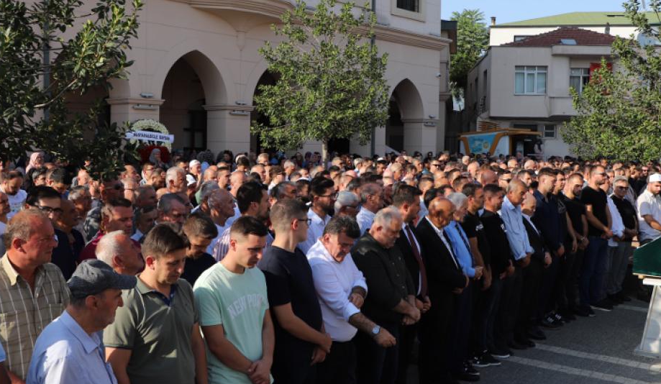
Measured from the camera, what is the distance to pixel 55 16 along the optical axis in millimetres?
5937

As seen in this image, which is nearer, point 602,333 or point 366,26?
point 602,333

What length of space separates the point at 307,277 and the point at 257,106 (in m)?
17.8

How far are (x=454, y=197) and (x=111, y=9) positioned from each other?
3733 millimetres

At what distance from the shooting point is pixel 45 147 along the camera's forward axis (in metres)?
5.35

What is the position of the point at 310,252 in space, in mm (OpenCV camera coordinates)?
(-149, 445, 5697)

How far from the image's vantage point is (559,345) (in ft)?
30.4

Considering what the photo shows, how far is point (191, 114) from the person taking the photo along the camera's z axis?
26.2m

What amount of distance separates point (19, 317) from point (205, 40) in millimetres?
18394

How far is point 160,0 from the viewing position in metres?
20.4

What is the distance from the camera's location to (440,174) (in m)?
11.5

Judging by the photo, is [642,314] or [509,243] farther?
[642,314]

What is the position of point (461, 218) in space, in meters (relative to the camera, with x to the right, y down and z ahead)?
(1.30, 0.26, 7.60)

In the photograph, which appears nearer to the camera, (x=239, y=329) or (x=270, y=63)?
(x=239, y=329)

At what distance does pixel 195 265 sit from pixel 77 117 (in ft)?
4.83

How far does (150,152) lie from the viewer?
52.0 ft

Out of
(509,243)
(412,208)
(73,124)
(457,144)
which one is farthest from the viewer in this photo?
(457,144)

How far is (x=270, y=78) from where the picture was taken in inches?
1130

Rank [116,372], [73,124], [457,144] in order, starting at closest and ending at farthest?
[116,372] → [73,124] → [457,144]

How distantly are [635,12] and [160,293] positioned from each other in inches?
464

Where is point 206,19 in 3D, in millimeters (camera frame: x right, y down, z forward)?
(-3530, -4910, 21642)

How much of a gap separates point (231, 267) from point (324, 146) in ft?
53.3

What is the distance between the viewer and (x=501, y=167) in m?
16.5
